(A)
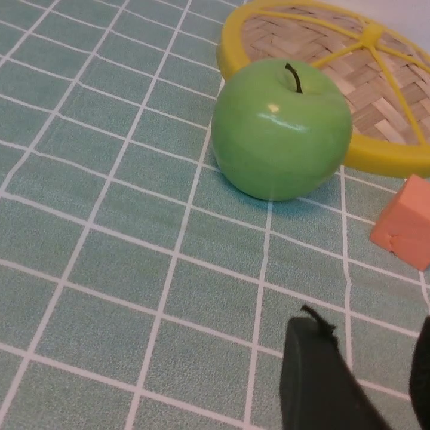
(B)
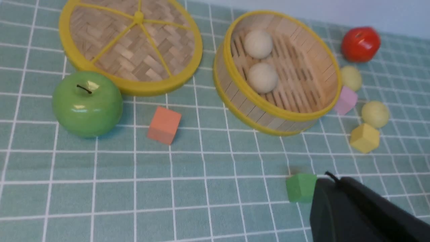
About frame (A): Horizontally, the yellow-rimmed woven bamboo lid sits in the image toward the right.
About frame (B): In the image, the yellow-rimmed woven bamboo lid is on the left.
